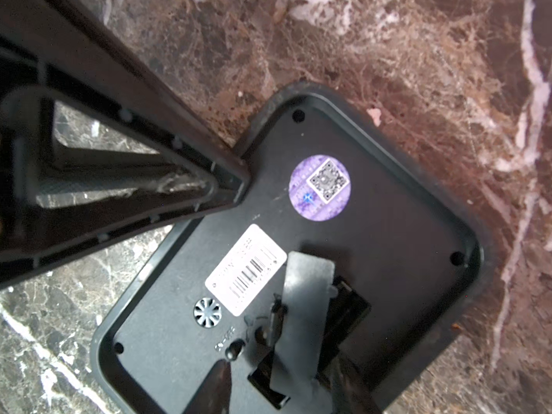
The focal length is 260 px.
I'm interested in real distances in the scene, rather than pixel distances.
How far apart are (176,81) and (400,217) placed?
132 millimetres

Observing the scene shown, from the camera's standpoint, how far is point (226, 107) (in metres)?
0.14

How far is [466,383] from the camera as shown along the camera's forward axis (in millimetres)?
123

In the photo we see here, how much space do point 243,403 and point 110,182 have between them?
0.10 meters

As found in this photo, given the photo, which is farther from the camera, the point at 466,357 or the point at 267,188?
the point at 466,357

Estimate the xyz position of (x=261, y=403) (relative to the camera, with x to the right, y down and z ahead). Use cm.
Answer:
(-0.6, 7.5, 10.2)

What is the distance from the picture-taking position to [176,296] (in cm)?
10.8

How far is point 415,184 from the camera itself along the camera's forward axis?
0.09 m

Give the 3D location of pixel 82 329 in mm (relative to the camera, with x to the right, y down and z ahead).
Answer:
(-118, 70, 156)

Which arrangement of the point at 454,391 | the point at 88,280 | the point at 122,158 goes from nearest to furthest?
1. the point at 122,158
2. the point at 454,391
3. the point at 88,280

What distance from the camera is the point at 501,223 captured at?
12.2 centimetres

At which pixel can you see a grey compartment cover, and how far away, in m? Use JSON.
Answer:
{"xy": [306, 305], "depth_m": 0.095}

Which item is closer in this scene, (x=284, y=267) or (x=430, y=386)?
(x=284, y=267)

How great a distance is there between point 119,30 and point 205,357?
6.67 inches

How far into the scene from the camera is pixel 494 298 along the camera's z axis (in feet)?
0.40

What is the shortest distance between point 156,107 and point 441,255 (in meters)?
0.10

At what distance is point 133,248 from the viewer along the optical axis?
15.1 cm

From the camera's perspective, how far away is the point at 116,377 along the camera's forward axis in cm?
11.0
